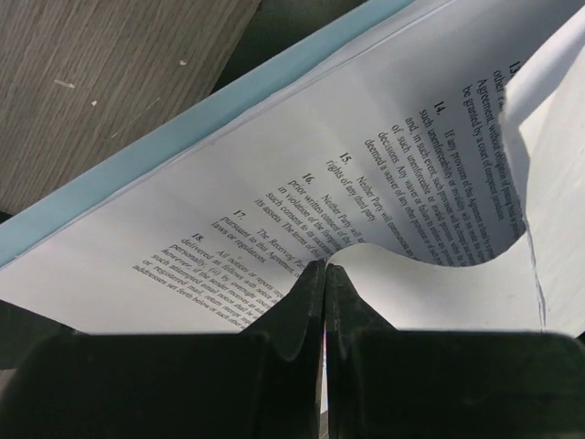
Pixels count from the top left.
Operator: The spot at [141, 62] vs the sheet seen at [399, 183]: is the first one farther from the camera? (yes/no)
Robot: yes
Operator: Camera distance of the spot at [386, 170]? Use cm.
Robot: approximately 15.7 centimetres
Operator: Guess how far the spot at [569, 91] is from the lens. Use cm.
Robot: approximately 13.4 centimetres
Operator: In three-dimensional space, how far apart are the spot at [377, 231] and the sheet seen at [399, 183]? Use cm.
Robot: approximately 2.5 centimetres
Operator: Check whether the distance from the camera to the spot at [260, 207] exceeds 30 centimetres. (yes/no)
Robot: no
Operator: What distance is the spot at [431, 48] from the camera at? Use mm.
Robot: approximately 133 millimetres
